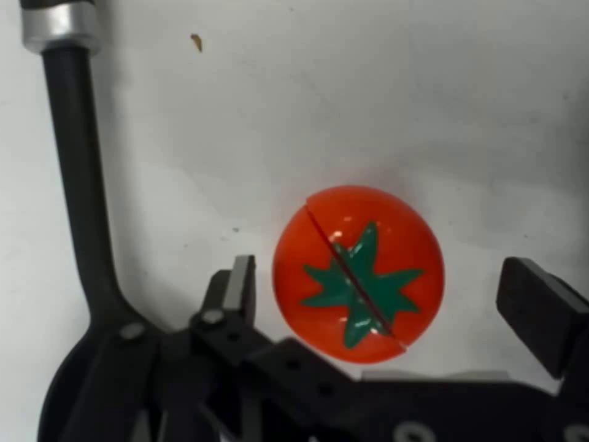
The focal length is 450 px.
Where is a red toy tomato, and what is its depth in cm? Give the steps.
Location: (357, 267)
Opposite edges: (290, 220), (425, 328)
Apparent span = sqrt((425 - 290)^2 + (328 - 220)^2) = 173 px
Real span ≈ 5.6 cm
Depth = focal length * real span / apparent span = 450 * 5.6 / 173 = 14.6 cm
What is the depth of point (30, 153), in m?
0.188
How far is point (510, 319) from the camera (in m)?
0.155
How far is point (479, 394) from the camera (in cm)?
9.3
